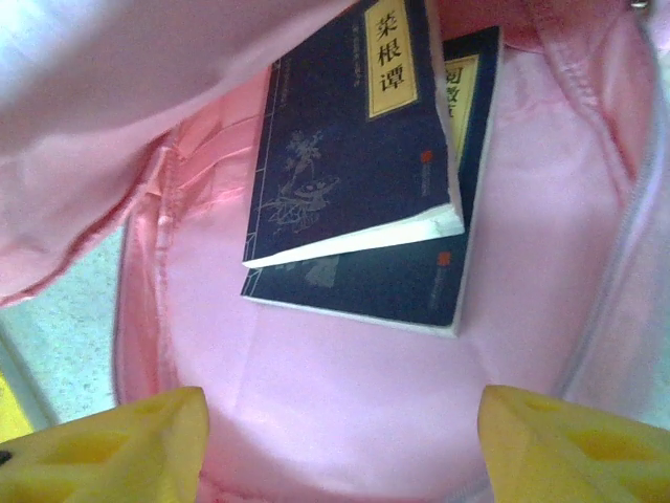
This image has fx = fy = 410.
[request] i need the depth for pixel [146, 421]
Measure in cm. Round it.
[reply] 7 centimeters.
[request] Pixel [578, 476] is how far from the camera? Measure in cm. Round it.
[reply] 6 centimeters.
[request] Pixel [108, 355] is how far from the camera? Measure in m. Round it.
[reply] 0.33 meters.
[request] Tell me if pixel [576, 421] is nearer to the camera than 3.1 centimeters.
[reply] No.
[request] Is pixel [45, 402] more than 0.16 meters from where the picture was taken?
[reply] Yes.
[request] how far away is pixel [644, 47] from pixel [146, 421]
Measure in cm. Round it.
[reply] 24 centimeters.
